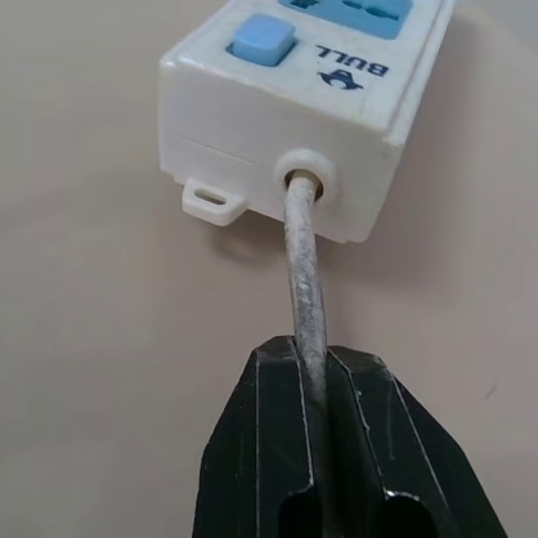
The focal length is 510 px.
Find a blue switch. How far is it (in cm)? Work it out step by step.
Pixel: (264, 39)
Edges: (238, 31), (290, 49)
Size in pixels = √((290 − 238)² + (49 − 31)²) = 55 px
True size ≈ 1.3 cm
Depth = focal length × true size ÷ size in pixels = 510 × 1.3 ÷ 55 = 12.1 cm
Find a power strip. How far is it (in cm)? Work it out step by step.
Pixel: (283, 86)
Edges: (160, 120), (412, 120)
Size in pixels = 412 − 160 = 252 px
True size ≈ 5.8 cm
Depth = focal length × true size ÷ size in pixels = 510 × 5.8 ÷ 252 = 11.7 cm
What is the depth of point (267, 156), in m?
0.12
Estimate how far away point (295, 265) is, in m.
0.10
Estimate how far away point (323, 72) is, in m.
0.12
